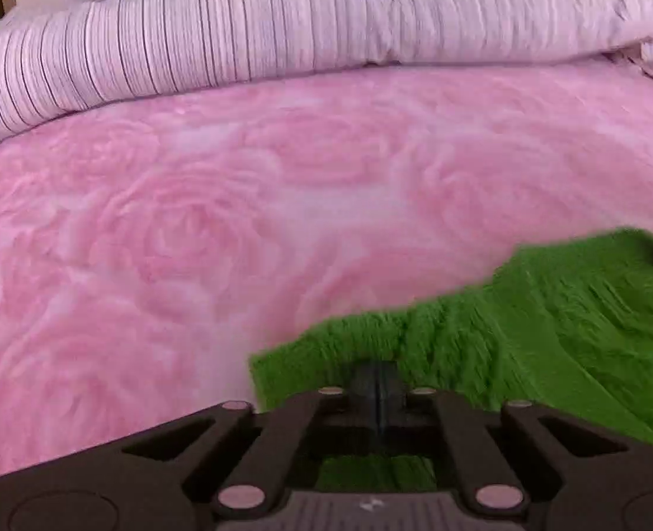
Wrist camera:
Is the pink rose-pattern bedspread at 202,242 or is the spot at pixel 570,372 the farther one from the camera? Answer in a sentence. I think the pink rose-pattern bedspread at 202,242.
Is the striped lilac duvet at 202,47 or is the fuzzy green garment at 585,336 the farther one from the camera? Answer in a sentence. I think the striped lilac duvet.
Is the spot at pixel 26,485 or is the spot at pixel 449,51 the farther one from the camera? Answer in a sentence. I think the spot at pixel 449,51.
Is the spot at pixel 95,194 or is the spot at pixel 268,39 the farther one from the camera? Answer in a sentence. I think the spot at pixel 268,39.
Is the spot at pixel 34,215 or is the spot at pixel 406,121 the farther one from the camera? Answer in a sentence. I think the spot at pixel 406,121.
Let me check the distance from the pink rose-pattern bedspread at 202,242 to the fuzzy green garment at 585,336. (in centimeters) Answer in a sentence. I get 18.8 cm.
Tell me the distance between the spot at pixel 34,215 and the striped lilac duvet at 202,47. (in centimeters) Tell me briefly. Roughly 20.4 cm.
